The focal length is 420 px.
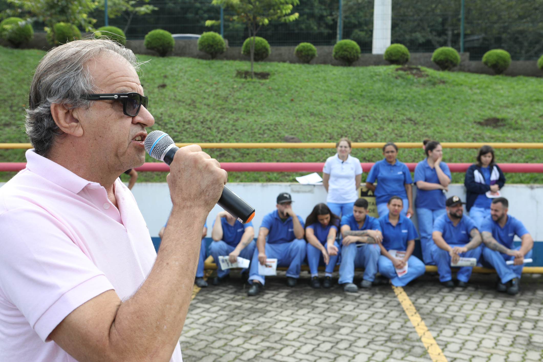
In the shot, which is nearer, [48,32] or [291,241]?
[291,241]

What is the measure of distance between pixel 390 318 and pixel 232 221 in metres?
2.79

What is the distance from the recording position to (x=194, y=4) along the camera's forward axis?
22.0m

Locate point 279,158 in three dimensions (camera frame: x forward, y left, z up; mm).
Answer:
(9898, -186, 532)

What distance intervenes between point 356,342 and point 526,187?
4.49 m

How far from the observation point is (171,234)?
108cm

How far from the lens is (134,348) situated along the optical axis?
943mm

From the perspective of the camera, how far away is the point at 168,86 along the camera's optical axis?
14594 mm

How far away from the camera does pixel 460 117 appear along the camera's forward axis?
13.1m

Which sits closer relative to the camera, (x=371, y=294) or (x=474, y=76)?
(x=371, y=294)

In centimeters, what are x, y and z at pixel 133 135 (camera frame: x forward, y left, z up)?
(128, 42, 14)

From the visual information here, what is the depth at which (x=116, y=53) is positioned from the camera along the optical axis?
131 cm

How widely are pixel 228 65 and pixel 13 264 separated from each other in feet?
54.2

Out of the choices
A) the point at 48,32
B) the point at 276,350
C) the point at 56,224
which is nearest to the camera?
the point at 56,224

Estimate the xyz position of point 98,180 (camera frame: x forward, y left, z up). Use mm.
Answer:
(1284, 527, 2)

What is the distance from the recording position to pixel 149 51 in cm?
1809

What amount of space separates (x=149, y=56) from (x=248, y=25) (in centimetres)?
484

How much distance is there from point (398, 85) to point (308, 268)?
1060 centimetres

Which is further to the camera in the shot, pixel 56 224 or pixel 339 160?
pixel 339 160

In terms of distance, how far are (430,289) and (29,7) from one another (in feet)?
52.2

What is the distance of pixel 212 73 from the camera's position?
52.3 ft

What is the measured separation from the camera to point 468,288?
632 cm

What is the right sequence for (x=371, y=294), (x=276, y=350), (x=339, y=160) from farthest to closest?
(x=339, y=160) → (x=371, y=294) → (x=276, y=350)
